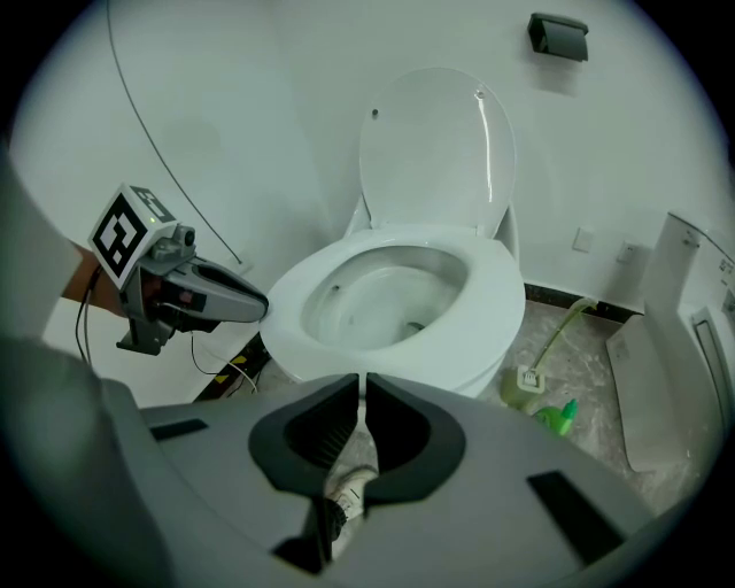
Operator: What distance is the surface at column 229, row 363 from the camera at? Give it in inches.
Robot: Estimated at 22.3 inches.
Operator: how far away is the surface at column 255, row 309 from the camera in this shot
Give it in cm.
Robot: The camera is 15.6 centimetres from the surface at column 255, row 309.
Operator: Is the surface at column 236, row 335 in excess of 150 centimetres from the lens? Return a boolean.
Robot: False
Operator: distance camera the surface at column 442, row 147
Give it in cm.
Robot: Its depth is about 30.5 centimetres.
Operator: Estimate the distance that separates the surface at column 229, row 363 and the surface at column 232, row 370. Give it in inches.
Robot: My estimate is 1.4 inches.
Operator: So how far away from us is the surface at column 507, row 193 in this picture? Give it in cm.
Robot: The depth is 26.6 centimetres.
